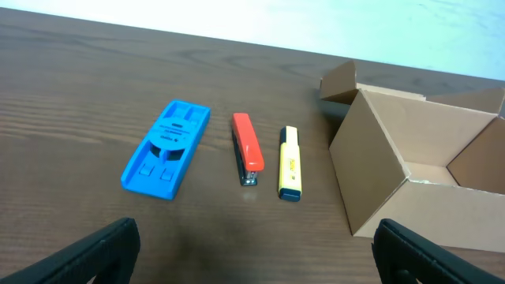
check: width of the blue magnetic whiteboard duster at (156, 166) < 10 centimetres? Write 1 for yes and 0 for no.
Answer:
1
